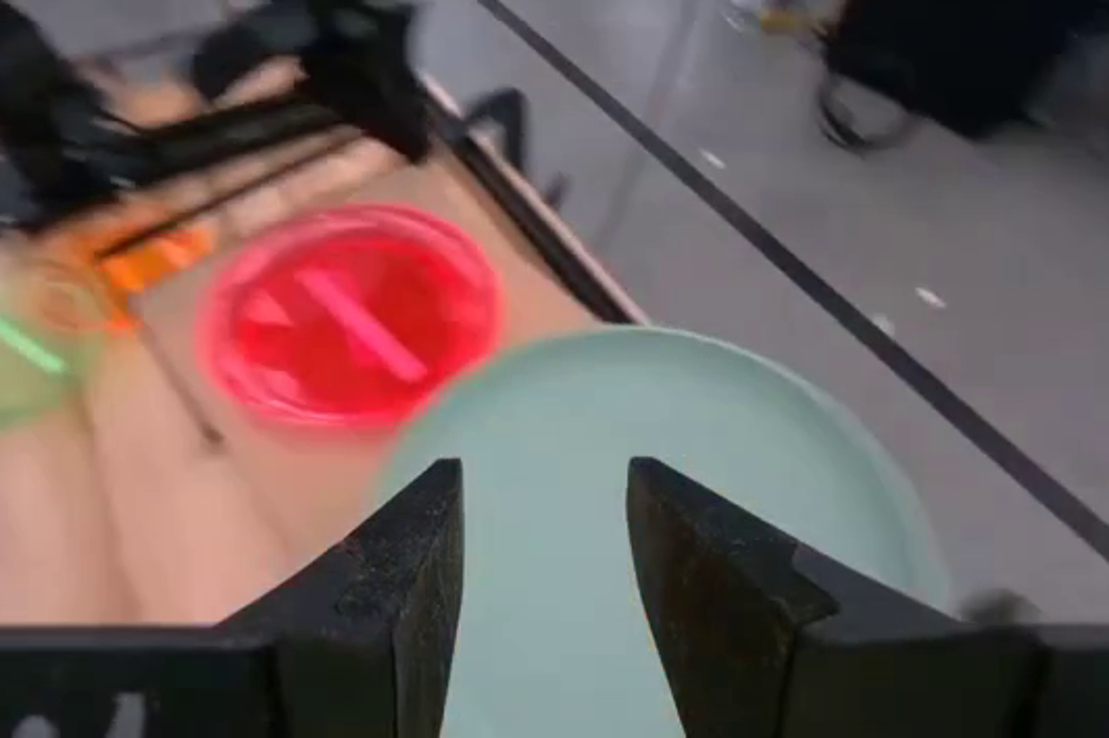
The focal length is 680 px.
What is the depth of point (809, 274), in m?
1.848
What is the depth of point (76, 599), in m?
0.433
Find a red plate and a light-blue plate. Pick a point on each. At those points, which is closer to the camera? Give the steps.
Red plate: pixel (353, 307), depth ≈ 38.4 cm
Light-blue plate: pixel (603, 397), depth ≈ 30.5 cm
Comparison: 30.5 < 38.4
Answer: light-blue plate
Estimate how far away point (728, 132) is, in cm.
221.1
